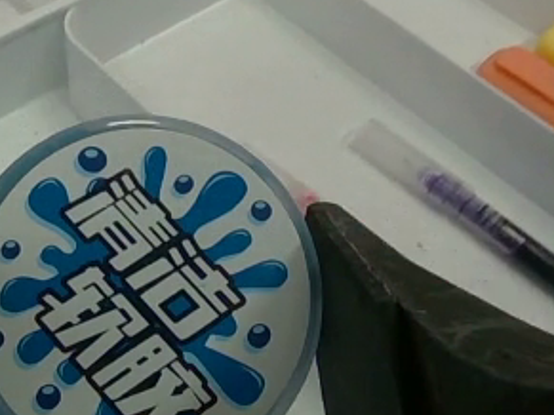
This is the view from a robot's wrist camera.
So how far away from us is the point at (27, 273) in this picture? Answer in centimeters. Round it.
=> 12 cm
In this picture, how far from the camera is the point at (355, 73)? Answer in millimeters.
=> 299 mm
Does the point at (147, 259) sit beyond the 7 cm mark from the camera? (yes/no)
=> yes
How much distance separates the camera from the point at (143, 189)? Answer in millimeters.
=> 129 mm
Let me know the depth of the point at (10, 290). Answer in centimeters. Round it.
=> 12 cm
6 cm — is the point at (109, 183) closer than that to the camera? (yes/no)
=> no
